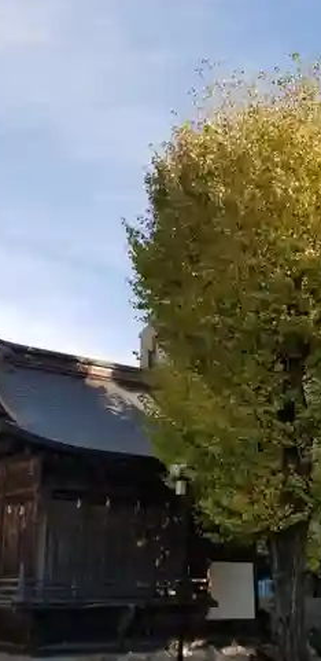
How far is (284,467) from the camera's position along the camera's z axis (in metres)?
13.2

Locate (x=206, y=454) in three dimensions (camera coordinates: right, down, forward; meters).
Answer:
(0.76, 2.04, 13.58)

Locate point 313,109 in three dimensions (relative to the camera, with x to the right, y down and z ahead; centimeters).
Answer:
(256, -368, 1409)

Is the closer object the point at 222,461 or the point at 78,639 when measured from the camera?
the point at 222,461

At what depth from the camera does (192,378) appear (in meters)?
13.6

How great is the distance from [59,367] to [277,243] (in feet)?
31.0

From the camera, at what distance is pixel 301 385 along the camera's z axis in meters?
13.3

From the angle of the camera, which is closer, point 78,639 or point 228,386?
point 228,386

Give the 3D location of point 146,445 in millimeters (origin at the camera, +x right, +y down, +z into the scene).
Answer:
(-326, 2608, 18579)

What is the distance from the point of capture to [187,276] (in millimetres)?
14029

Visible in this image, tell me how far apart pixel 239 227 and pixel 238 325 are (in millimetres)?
1559

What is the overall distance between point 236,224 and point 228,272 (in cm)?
77

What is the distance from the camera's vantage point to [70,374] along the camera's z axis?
2121 cm

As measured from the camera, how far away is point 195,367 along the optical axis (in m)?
13.8

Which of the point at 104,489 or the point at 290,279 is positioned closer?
the point at 290,279

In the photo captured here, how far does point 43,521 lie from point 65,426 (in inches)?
86.2

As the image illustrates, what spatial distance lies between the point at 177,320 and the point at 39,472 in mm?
5450

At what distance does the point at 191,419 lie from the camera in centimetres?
1338

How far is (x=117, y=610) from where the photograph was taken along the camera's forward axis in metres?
17.5

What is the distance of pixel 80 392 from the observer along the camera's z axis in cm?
2075

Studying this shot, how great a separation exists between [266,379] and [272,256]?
195 cm
